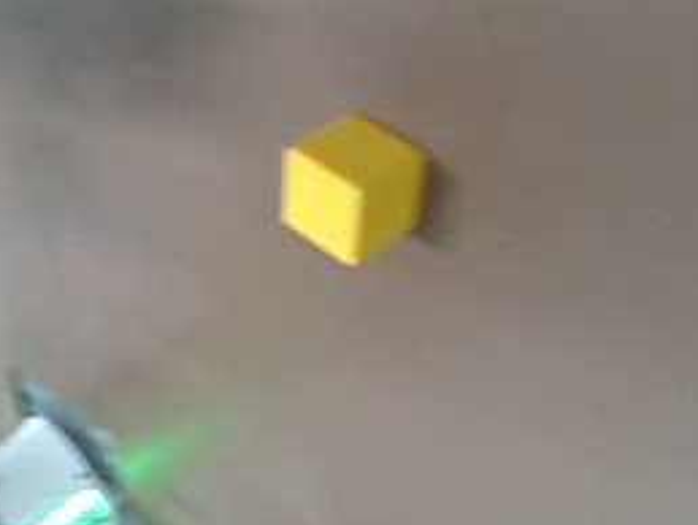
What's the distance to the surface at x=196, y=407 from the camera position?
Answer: 83.5 cm
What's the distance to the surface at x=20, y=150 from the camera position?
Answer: 84.5 cm
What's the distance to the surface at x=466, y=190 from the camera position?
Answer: 51.3 cm
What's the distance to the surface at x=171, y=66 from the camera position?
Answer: 63.5 cm
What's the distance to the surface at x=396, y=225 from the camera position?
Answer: 53.3 cm
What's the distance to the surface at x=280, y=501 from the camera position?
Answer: 80.9 cm
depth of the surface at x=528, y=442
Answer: 57.0 cm
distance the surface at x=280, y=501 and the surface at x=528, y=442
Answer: 29.4 cm
